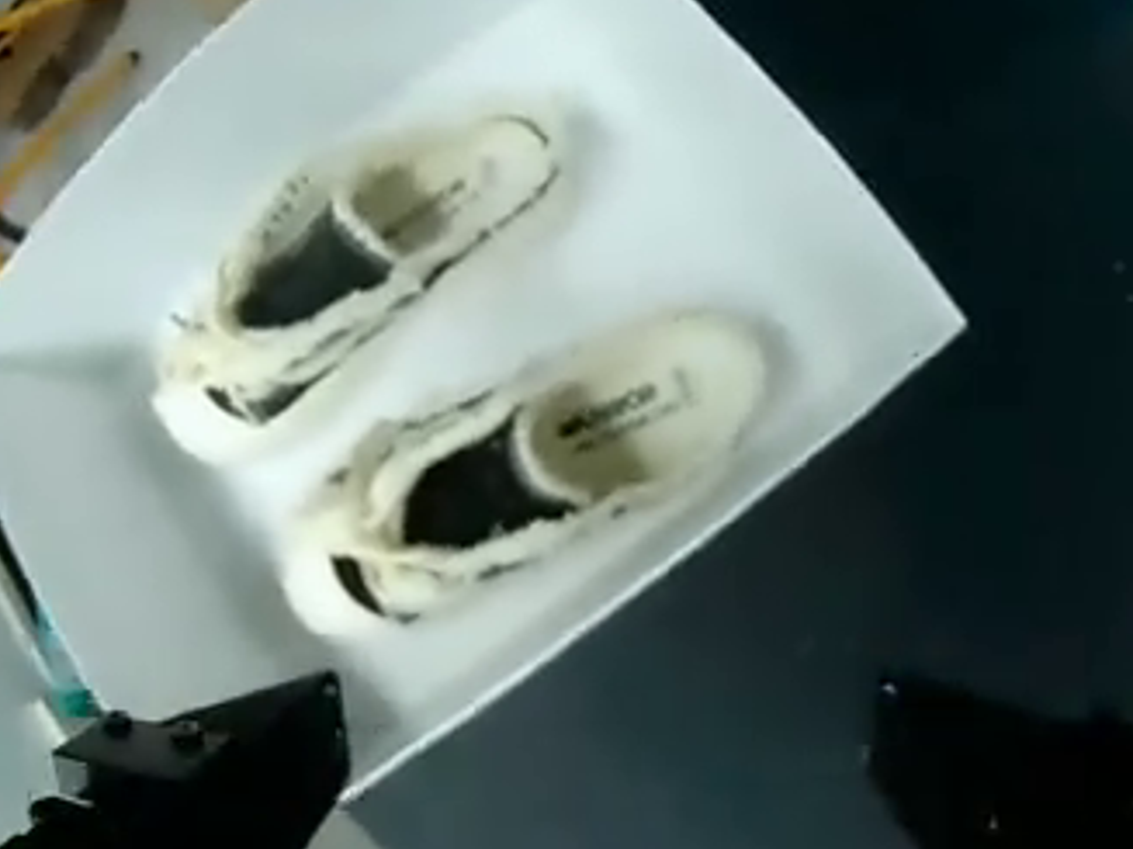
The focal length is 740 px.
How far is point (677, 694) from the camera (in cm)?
37.7
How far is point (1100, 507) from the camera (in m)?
0.357
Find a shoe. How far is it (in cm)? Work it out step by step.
Position in the image: (459, 497)
Edge pixels: (487, 393), (562, 549)
Apparent span = √((562 - 487)² + (549 - 393)²) = 173 px
Actual span ≈ 7.2 cm
Depth = focal length · actual span / apparent span = 740 · 7.2 / 173 = 30.8 cm
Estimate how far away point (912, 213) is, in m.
0.368
